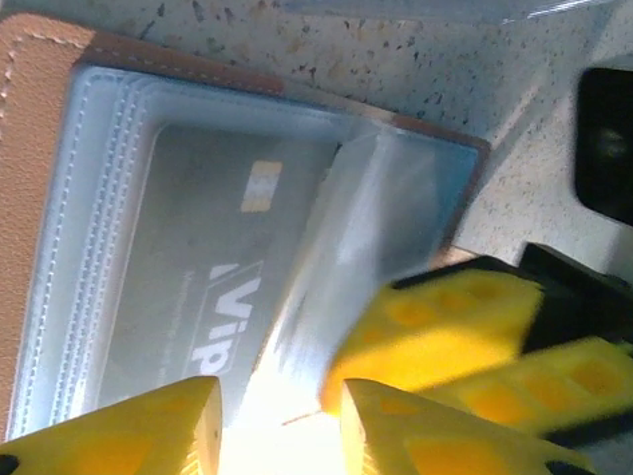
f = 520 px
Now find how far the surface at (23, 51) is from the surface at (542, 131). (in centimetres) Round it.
Roughly 23cm
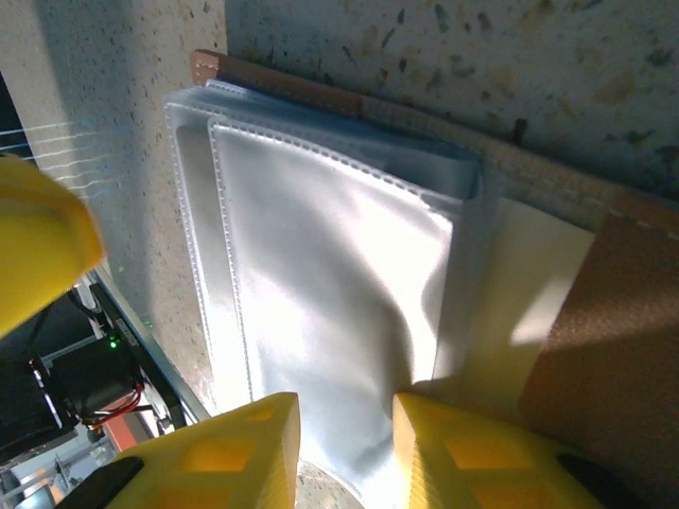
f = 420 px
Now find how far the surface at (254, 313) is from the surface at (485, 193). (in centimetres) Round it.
Roughly 7cm
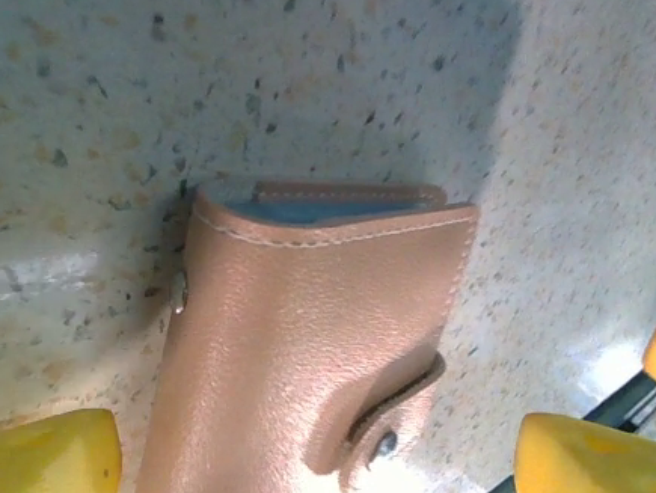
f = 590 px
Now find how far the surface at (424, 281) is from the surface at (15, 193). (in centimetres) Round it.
Roughly 8cm
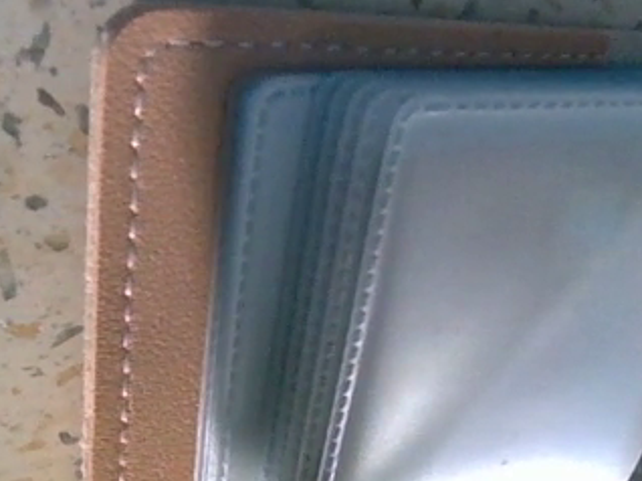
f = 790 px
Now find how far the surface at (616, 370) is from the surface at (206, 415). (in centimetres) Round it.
Roughly 5cm
